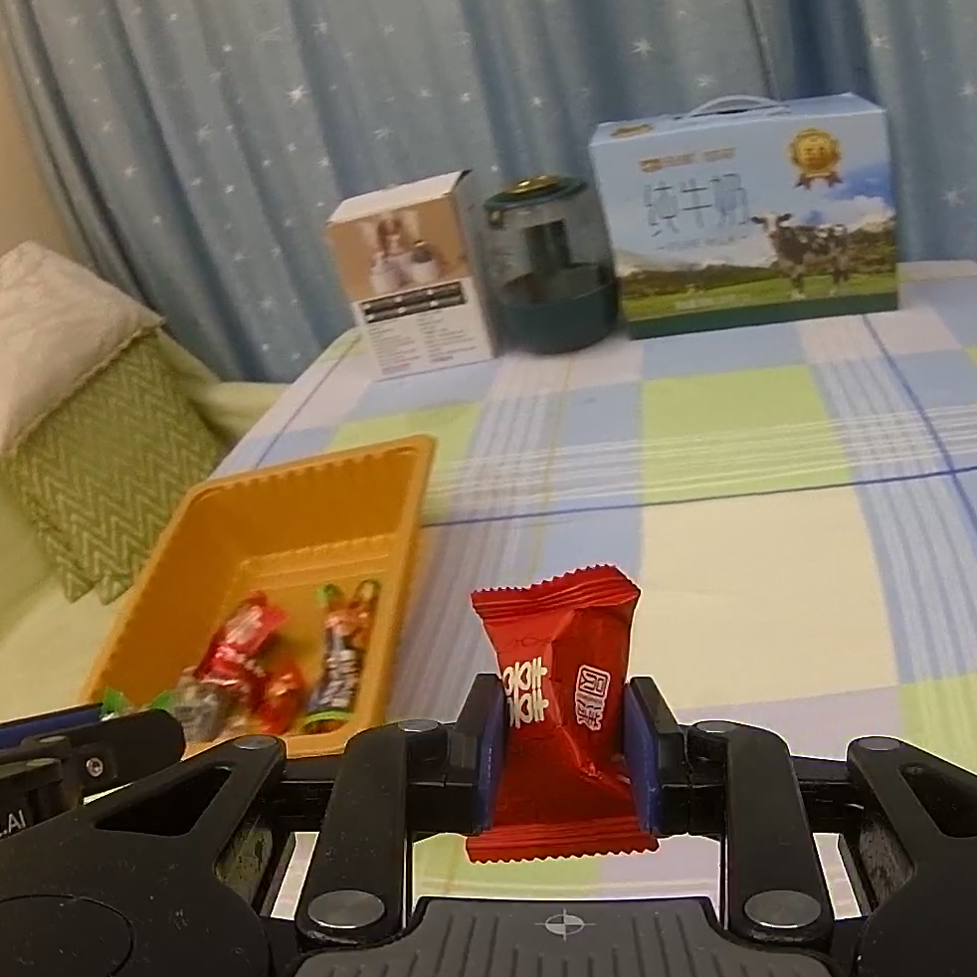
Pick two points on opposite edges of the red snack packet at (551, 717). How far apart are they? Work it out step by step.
Actual size: about 5.3 cm
Edges: (543, 582), (561, 855)
Apparent size = sqrt((561 - 543)^2 + (855 - 582)^2) = 274 px
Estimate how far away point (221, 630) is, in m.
0.46
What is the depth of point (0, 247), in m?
1.24
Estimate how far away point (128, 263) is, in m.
1.39
